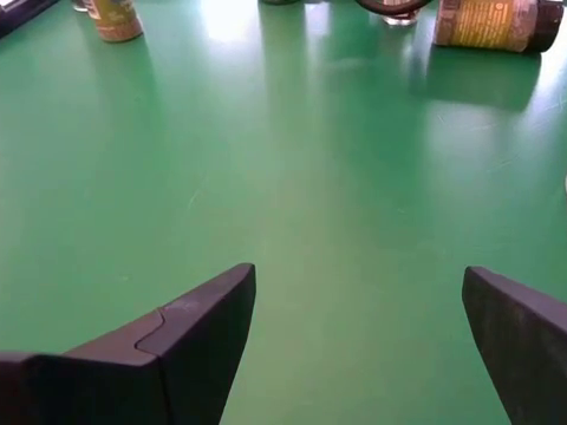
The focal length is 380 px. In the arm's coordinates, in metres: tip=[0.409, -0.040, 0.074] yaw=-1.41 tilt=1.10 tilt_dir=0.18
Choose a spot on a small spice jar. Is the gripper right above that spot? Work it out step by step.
Small spice jar: at (513, 25)
Spot straight below the gripper: (354, 383)
Error right in the picture: about 0.153 m
Error up in the picture: about 0.291 m
Picture right, in the arm's axes = (cos(yaw), sin(yaw)) = (cos(-1.41), sin(-1.41)) = (0.160, -0.987)
Picture up, in the arm's axes = (-sin(yaw), cos(yaw)) = (0.987, 0.160)
Move = error right * picture right + error up * picture up = 0.153 * (0.160, -0.987) + 0.291 * (0.987, 0.160) = (0.312, -0.104) m
New position = tip + move = (0.409, -0.040) + (0.312, -0.104) = (0.721, -0.144) m
Length of the move = sqrt(0.312^2 + (-0.104)^2) = 0.329 m
Lined up (within 0.02 m)? 0.329 >= 0.02, so no
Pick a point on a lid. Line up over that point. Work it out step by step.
Lid: at (547, 27)
Spot straight below the gripper: (354, 383)
Error right in the picture: about 0.180 m
Error up in the picture: about 0.285 m
Picture right, in the arm's axes = (cos(yaw), sin(yaw)) = (cos(-1.41), sin(-1.41)) = (0.160, -0.987)
Picture up, in the arm's axes = (-sin(yaw), cos(yaw)) = (0.987, 0.160)
Move = error right * picture right + error up * picture up = 0.180 * (0.160, -0.987) + 0.285 * (0.987, 0.160) = (0.310, -0.132) m
New position = tip + move = (0.409, -0.040) + (0.310, -0.132) = (0.719, -0.172) m
Length of the move = sqrt(0.310^2 + (-0.132)^2) = 0.337 m
Already lined up (within 0.02 m)? 0.337 >= 0.02, so no
